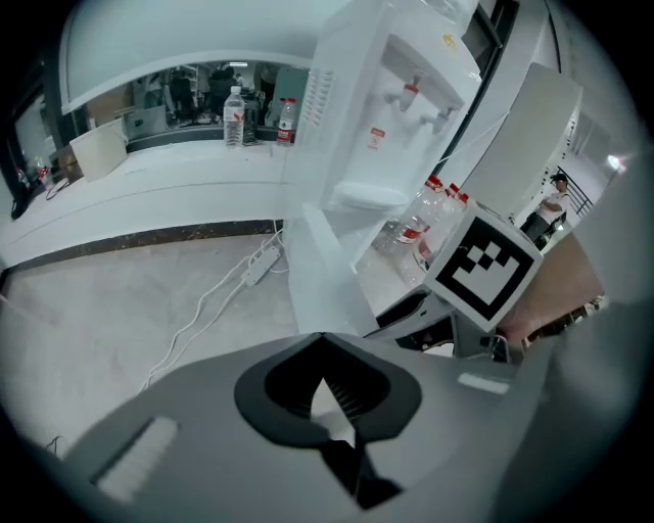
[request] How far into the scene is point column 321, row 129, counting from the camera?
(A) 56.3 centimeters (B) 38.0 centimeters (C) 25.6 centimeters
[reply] C
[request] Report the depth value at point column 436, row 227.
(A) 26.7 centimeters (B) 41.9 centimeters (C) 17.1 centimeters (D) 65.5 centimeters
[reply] D
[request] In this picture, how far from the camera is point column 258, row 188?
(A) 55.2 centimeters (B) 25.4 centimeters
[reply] A
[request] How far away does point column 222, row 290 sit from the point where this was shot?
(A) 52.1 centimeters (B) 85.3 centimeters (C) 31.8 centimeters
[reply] A
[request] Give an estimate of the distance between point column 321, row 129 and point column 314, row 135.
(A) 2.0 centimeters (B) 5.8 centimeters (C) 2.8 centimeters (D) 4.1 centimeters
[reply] D
